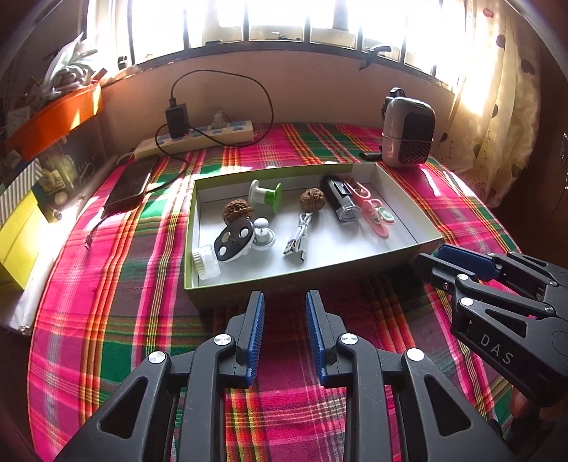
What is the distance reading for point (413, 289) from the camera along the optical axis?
180 millimetres

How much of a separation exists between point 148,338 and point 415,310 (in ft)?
0.767

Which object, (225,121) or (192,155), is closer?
(192,155)

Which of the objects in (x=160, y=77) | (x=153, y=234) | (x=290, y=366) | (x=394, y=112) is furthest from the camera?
(x=160, y=77)

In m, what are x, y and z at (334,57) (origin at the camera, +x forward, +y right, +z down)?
(0.374, 0.119, -0.437)

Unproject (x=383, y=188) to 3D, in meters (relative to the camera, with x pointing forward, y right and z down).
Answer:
(0.267, 0.133, -0.071)

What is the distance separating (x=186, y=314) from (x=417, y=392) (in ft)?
0.550

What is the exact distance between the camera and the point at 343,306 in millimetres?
171

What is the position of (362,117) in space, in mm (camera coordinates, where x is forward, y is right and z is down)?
(502, 216, -340)

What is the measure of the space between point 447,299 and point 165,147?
1.649ft

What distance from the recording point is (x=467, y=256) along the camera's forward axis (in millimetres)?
122

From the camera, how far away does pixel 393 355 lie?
6.9 centimetres

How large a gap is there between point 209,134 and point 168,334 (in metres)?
0.363

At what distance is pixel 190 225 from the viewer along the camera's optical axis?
187 mm

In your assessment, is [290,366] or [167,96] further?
[167,96]

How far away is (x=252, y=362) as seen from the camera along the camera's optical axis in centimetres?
7.2

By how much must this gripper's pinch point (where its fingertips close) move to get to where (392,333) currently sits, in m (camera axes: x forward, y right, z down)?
(0.022, 0.090, 0.041)

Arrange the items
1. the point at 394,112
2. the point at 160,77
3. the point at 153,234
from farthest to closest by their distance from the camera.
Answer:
the point at 160,77, the point at 394,112, the point at 153,234

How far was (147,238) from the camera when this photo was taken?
21.7cm

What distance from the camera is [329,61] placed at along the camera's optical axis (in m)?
0.383

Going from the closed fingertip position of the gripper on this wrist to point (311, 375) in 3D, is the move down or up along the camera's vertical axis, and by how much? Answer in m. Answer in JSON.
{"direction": "down", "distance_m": 0.060}

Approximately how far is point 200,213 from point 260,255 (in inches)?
3.81

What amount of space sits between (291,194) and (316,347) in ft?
0.702

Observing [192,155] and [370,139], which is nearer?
[192,155]

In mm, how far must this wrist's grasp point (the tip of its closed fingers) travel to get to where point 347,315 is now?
68

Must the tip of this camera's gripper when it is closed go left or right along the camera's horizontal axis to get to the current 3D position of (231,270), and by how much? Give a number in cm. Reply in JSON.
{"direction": "left", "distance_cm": 4.7}

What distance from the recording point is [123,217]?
0.240 m
